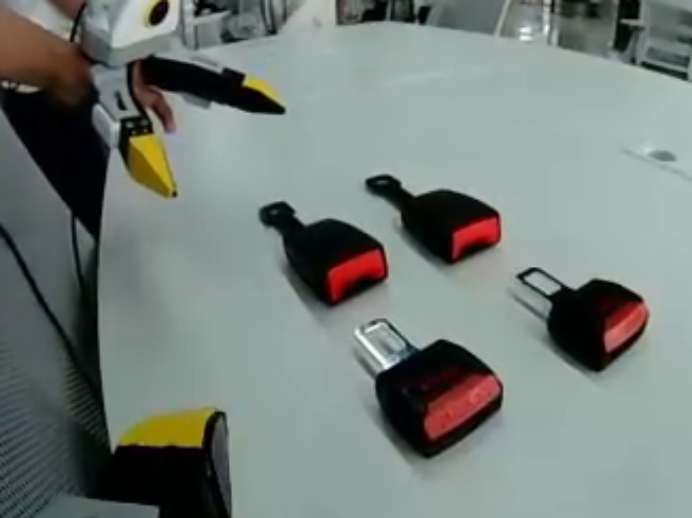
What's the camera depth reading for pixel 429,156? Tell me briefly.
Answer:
520 mm from the camera.
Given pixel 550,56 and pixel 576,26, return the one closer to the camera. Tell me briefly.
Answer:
Pixel 550,56 is in front.
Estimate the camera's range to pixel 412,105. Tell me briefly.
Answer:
Pixel 412,105 sits about 703 mm away.
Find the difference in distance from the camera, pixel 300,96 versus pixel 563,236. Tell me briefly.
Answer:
Around 461 mm deeper.
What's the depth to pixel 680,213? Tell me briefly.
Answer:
It's about 371 mm away.
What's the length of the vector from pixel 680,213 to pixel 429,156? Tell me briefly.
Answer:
Just about 297 mm.
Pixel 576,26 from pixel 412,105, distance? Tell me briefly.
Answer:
It comes to 5265 mm.
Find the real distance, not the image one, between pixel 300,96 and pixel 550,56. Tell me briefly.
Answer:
Best guess: 736 mm.
